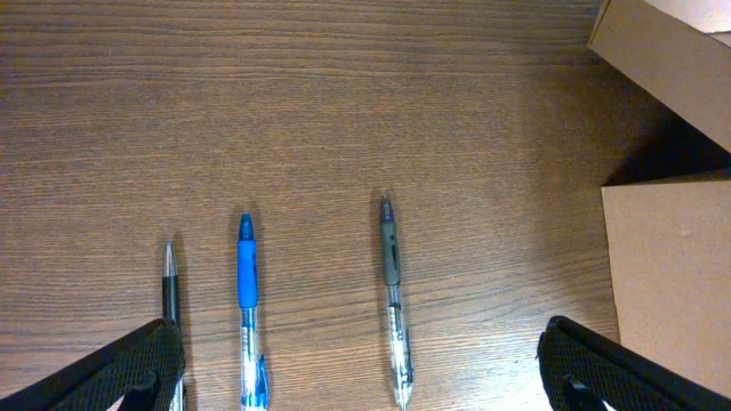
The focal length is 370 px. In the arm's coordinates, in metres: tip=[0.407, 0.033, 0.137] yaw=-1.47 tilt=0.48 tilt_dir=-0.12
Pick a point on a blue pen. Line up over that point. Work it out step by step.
Blue pen: at (255, 388)
Where the gripper would land: (339, 260)
Offset right in the image ≈ -0.052 m
Offset up in the image ≈ -0.079 m
Image right, in the arm's axes = (cos(yaw), sin(yaw)) = (cos(-1.47), sin(-1.47)) = (0.101, -0.995)
Image up, in the arm's axes = (-sin(yaw), cos(yaw)) = (0.995, 0.101)
Move = offset right * image right + offset up * image up = -0.052 * (0.101, -0.995) + (-0.079) * (0.995, 0.101) = (-0.084, 0.044) m
Target = tip + move = (0.407, 0.033) + (-0.084, 0.044) = (0.323, 0.077) m
Distance to move = sqrt((-0.084)^2 + 0.044^2) = 0.095 m
Lined up already (within 0.02 m)? 0.095 >= 0.02, so no
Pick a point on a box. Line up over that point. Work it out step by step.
Box: at (660, 39)
Where the gripper would land: (339, 260)
Offset right in the image ≈ 0.170 m
Offset up in the image ≈ 0.129 m
Image right, in the arm's axes = (cos(yaw), sin(yaw)) = (cos(-1.47), sin(-1.47)) = (0.101, -0.995)
Image up, in the arm's axes = (-sin(yaw), cos(yaw)) = (0.995, 0.101)
Move = offset right * image right + offset up * image up = 0.170 * (0.101, -0.995) + 0.129 * (0.995, 0.101) = (0.146, -0.156) m
Target = tip + move = (0.407, 0.033) + (0.146, -0.156) = (0.553, -0.123) m
Distance to move = sqrt(0.146^2 + (-0.156)^2) = 0.214 m
Lined up already (within 0.02 m)? 0.214 >= 0.02, so no
